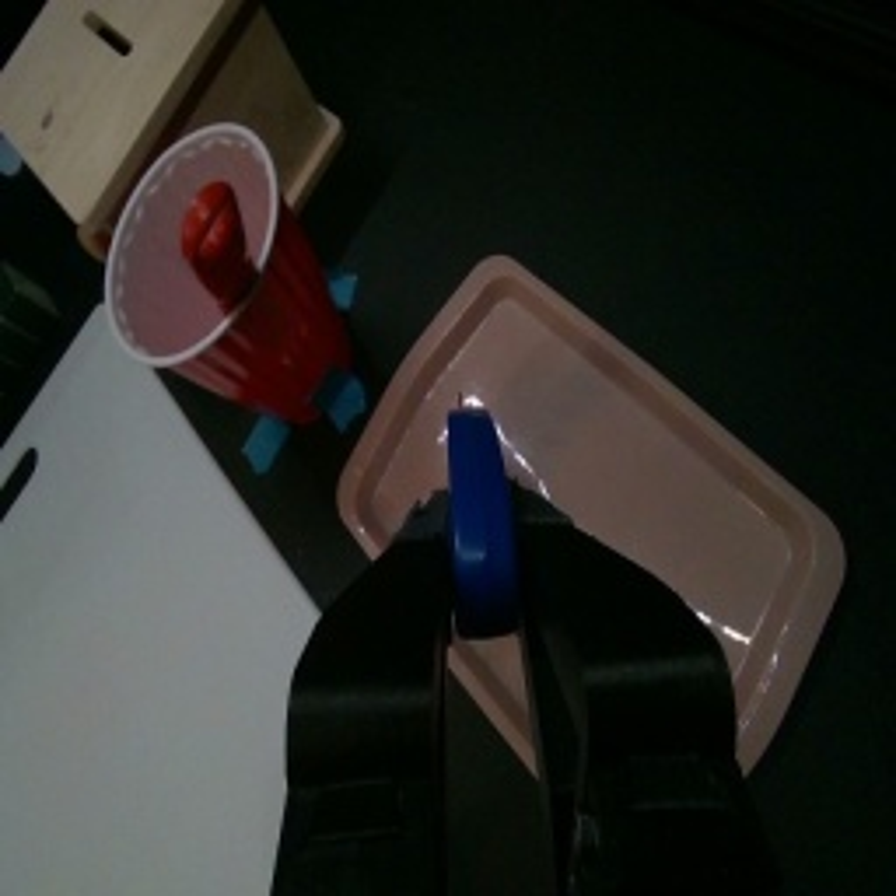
distance camera to the plate @ (666, 474) (centimetres) ... 25.8
the red cup @ (299, 327) aperture needed (centimetres) ... 10.0
